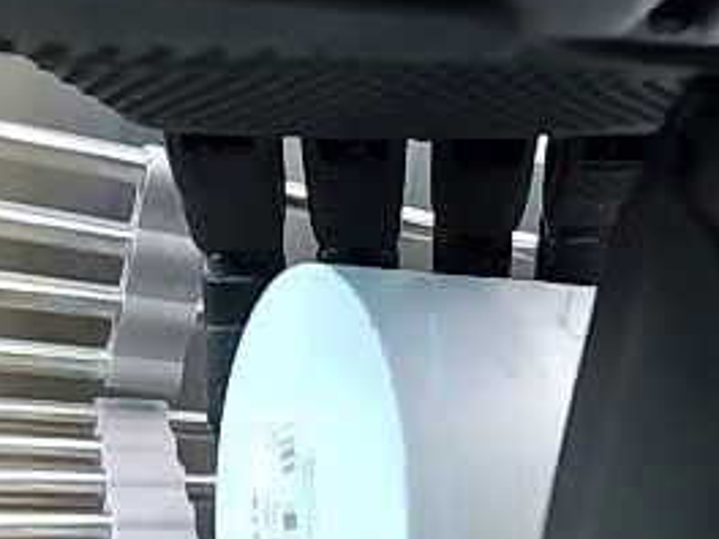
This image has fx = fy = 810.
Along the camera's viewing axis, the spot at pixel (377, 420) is 8.6 cm out.
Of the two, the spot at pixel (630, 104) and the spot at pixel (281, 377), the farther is the spot at pixel (281, 377).
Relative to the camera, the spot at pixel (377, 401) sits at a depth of 8.7 cm.
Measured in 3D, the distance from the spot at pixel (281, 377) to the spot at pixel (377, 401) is 2.2 cm.
